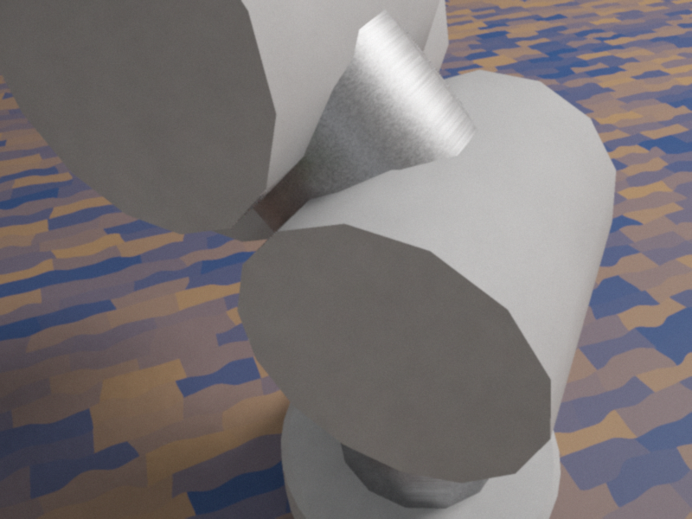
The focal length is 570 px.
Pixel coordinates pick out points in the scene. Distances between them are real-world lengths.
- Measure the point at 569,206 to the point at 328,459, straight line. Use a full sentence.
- The Euclidean distance from the point at 569,206 to the point at 328,459 measures 17.3 cm.
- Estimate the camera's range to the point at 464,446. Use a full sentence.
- The picture puts the point at 464,446 at a depth of 18.6 cm.
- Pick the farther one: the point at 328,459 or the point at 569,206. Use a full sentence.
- Between the point at 569,206 and the point at 328,459, the one that lies farther from the camera is the point at 328,459.
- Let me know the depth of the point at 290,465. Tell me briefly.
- The point at 290,465 is at a depth of 28.4 cm.
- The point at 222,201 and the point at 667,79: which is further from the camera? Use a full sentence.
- Between the point at 667,79 and the point at 222,201, the one that lies farther from the camera is the point at 667,79.
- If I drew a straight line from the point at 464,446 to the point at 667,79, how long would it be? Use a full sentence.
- A string stretched from the point at 464,446 to the point at 667,79 would measure 71.8 cm.
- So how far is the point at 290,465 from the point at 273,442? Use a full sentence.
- The distance of the point at 290,465 from the point at 273,442 is about 5.1 cm.
